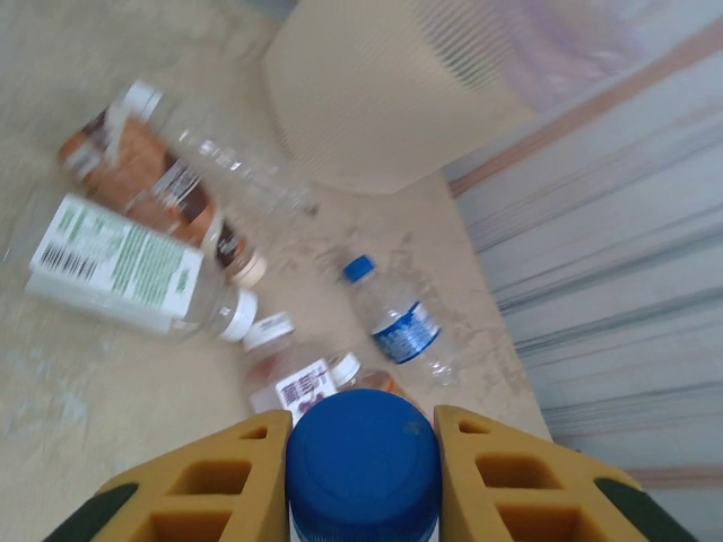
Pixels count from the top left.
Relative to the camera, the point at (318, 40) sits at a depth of 43.1 centimeters.
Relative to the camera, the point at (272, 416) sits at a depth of 8.7 centimeters.
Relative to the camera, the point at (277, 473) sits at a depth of 6.6 centimeters.
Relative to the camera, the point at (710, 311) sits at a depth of 56.6 centimeters.
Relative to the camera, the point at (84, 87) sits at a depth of 35.0 centimeters.
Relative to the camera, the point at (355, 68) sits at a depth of 40.6 centimeters.
